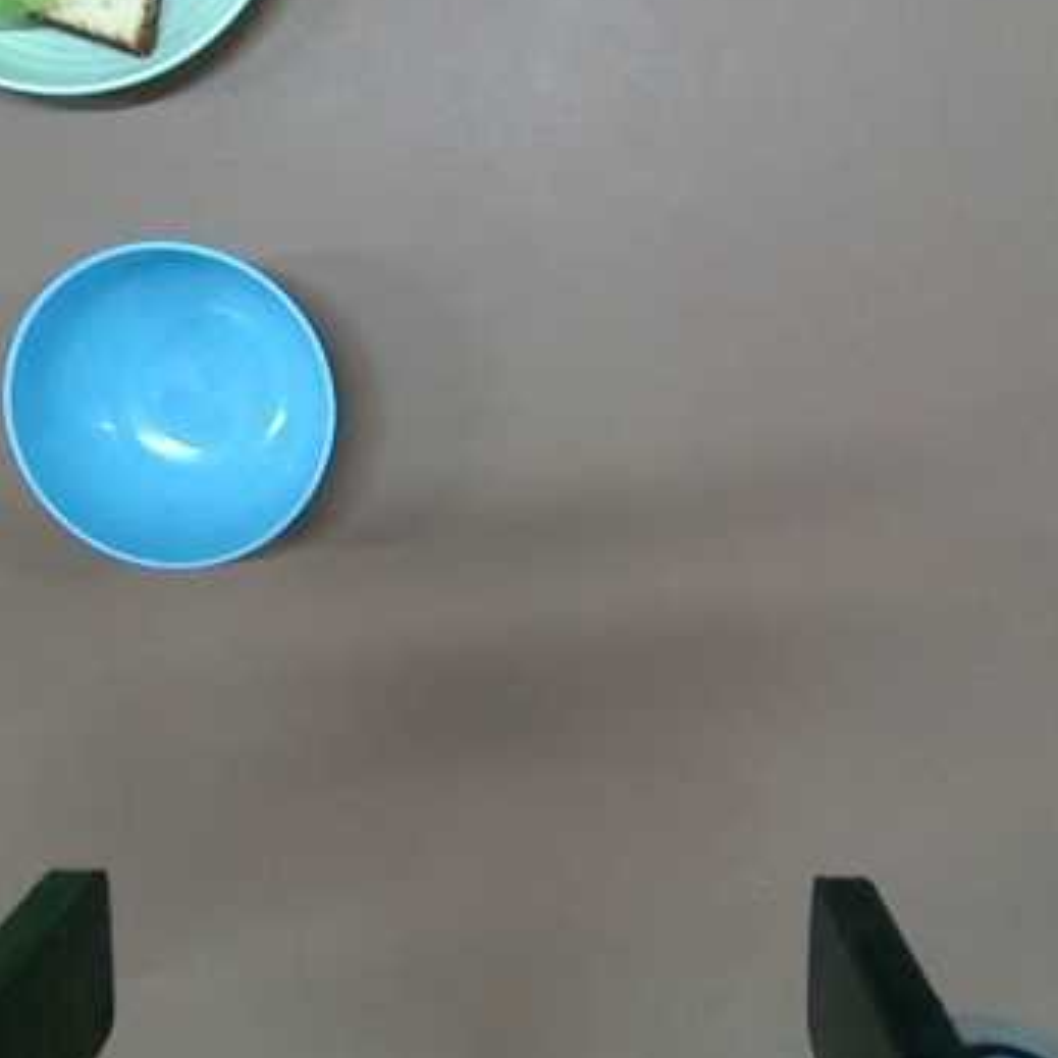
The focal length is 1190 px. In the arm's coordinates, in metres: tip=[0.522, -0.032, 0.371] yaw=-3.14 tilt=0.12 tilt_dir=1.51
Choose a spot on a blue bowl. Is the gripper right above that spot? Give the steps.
Blue bowl: pixel (169, 386)
Where the gripper would land: (524, 419)
Error right in the image: about -0.155 m
Error up in the image: about 0.020 m
Image right, in the arm's axes = (cos(yaw), sin(yaw)) = (cos(-3.14), sin(-3.14)) = (-1.000, -0.002)
Image up, in the arm's axes = (-sin(yaw), cos(yaw)) = (0.002, -1.000)
Move = error right * image right + error up * image up = -0.155 * (-1.000, -0.002) + 0.020 * (0.002, -1.000) = (0.155, -0.020) m
New position = tip + move = (0.522, -0.032) + (0.155, -0.020) = (0.677, -0.052) m
Distance to move = sqrt(0.155^2 + (-0.020)^2) = 0.156 m
Lined up (within 0.02 m)? 0.156 >= 0.02, so no
